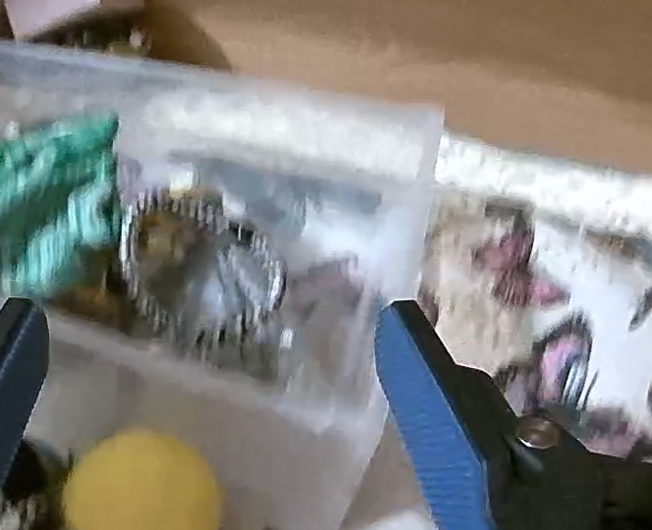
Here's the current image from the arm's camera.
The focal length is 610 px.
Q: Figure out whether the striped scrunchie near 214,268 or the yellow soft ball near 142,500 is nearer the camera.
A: Closer: the yellow soft ball
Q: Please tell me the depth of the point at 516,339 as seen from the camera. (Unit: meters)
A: It's 0.265 m away.
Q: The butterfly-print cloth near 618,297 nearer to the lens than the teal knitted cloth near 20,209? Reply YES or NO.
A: NO
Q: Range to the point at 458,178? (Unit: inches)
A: I'd estimate 13.6 in.
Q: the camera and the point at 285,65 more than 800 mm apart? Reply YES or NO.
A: NO
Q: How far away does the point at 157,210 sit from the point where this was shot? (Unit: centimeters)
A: Around 22.4 cm.
